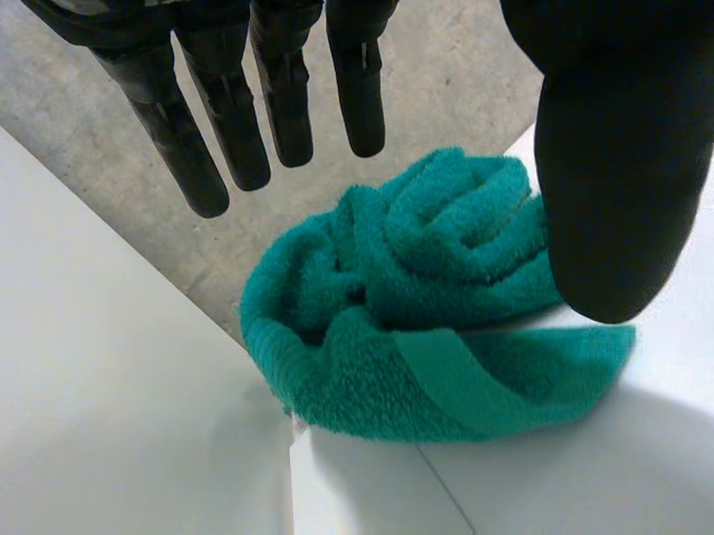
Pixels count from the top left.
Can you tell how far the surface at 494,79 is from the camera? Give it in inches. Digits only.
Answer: 19.1
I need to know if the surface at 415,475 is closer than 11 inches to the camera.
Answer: Yes.
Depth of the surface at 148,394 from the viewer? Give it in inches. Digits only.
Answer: 10.1
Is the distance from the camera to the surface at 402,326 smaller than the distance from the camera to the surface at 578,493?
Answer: No.
